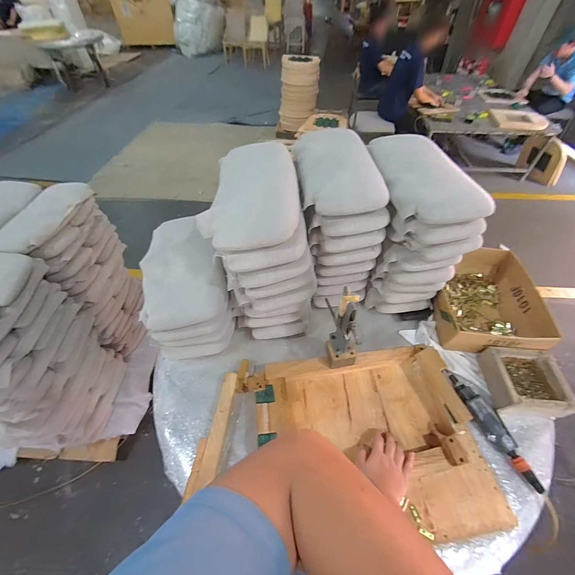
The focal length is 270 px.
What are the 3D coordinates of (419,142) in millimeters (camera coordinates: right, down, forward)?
(411, -451, 844)

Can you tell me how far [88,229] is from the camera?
3.983ft

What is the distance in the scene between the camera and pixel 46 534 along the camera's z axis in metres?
1.316

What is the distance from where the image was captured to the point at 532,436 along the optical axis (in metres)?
0.709

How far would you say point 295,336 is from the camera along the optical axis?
2.958 feet

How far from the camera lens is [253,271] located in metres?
0.642

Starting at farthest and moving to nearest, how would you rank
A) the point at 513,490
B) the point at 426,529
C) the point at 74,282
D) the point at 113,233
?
the point at 113,233, the point at 74,282, the point at 513,490, the point at 426,529

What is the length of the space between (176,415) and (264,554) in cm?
67.0

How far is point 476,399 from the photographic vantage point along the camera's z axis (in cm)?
71.9

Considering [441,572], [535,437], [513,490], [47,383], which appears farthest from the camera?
[47,383]

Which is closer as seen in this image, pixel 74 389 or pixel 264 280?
pixel 264 280

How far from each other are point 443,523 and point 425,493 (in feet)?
0.185

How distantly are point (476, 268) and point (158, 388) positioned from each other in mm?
1241

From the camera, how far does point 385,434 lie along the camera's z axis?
67.1 cm

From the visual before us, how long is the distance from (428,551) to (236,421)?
636 mm

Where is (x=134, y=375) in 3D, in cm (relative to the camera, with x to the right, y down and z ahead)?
(-93.4, 53.7, 165.7)

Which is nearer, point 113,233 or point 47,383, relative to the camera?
point 47,383

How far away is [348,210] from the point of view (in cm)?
67.6

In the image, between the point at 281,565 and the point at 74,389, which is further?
the point at 74,389

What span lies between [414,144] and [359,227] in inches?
14.56

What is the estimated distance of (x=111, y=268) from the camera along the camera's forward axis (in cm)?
135.8

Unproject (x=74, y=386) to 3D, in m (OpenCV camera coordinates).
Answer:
(-0.905, 0.421, 1.152)

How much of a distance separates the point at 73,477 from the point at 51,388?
27.31 inches
